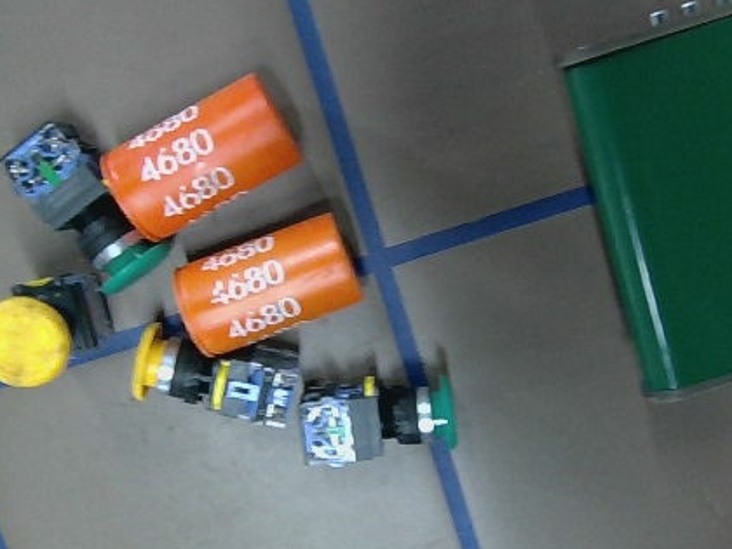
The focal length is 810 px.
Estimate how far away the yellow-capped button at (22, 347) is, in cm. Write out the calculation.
Physical size ≈ 3.8 cm
Opposite edges: (22, 297), (22, 386)
Size in the image = 386 - 297 = 89 px
Depth = focal length * physical size / size in the image = 810 * 3.8 / 89 = 34.6 cm
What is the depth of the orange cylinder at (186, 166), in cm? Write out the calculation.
Physical size ≈ 8.1 cm
Opposite edges: (120, 205), (279, 114)
Size in the image = sqrt((279 - 120)^2 + (205 - 114)^2) = 183 px
Depth = focal length * physical size / size in the image = 810 * 8.1 / 183 = 35.9 cm
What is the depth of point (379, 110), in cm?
40.1
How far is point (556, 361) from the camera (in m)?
0.431
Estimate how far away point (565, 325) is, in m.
0.427
